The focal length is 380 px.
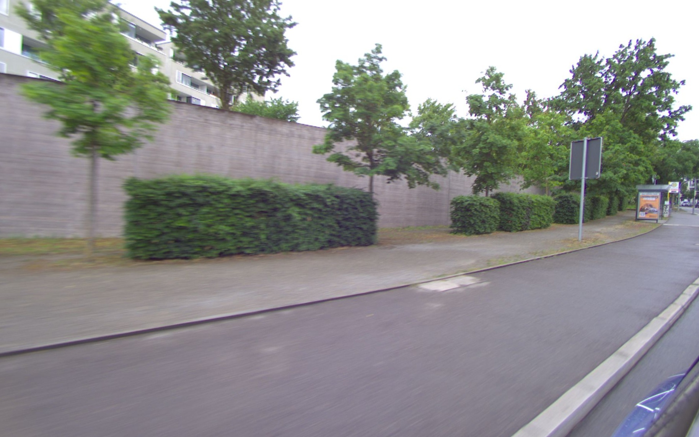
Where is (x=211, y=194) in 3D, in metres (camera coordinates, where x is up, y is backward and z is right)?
(0.51, -8.40, -3.08)

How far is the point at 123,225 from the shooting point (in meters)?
8.14

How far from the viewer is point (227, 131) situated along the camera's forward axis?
45.9 feet

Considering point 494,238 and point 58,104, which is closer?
point 58,104

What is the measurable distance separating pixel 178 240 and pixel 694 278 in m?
11.3

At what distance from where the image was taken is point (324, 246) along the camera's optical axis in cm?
1079

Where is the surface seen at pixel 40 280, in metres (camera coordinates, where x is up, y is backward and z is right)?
(-0.92, -5.84, -4.81)

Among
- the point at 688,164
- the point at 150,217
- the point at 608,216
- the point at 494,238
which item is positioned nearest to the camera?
the point at 150,217

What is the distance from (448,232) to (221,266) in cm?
1169

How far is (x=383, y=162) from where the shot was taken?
11.5 meters

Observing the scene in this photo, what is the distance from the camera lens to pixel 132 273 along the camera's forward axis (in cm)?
659

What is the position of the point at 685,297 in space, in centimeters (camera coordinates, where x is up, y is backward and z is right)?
(-129, -650, 567)

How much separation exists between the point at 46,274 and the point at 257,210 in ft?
14.6

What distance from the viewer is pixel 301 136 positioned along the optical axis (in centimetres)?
1557

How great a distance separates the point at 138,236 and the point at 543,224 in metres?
20.4

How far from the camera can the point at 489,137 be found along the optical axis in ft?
55.3

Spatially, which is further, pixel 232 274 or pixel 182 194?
pixel 182 194

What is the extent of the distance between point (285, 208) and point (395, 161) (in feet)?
11.4

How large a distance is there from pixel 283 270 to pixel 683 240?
18.2 meters

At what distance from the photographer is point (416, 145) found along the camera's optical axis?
1057 cm

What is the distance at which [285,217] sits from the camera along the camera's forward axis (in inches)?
385

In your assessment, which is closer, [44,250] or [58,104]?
[58,104]

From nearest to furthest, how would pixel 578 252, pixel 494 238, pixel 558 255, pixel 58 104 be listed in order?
pixel 58 104 → pixel 558 255 → pixel 578 252 → pixel 494 238
